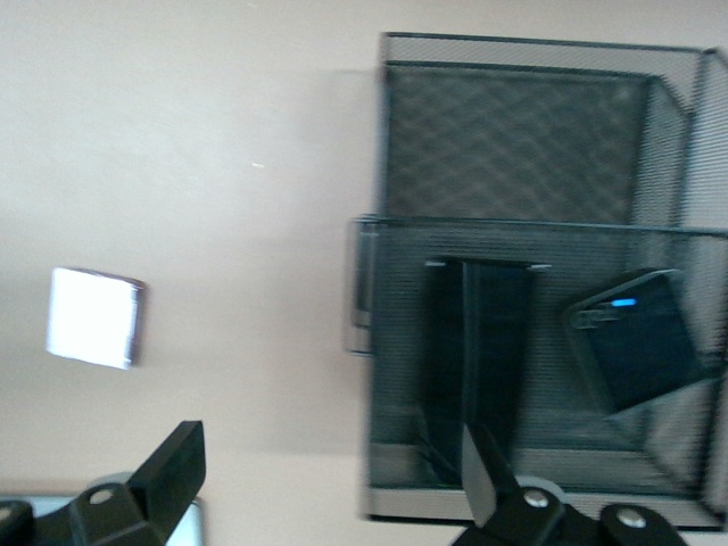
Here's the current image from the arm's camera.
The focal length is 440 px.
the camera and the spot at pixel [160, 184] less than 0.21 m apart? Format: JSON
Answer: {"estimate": false}
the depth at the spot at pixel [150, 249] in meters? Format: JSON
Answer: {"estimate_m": 0.414}
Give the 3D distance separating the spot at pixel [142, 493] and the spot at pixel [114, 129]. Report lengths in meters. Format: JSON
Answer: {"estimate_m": 0.384}
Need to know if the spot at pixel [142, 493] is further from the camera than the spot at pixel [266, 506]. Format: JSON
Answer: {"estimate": false}
